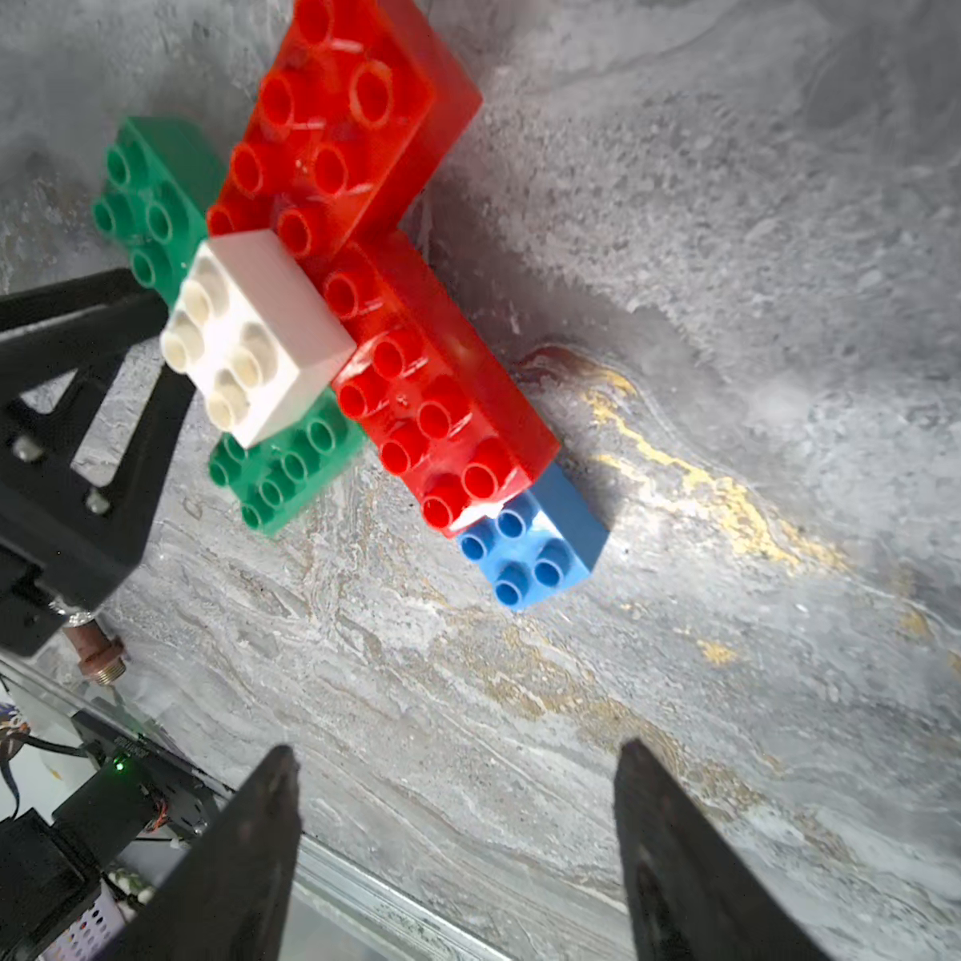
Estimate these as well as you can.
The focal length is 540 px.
gripper tip distance to the green brick at (167, 171) (centimetres) = 15.7
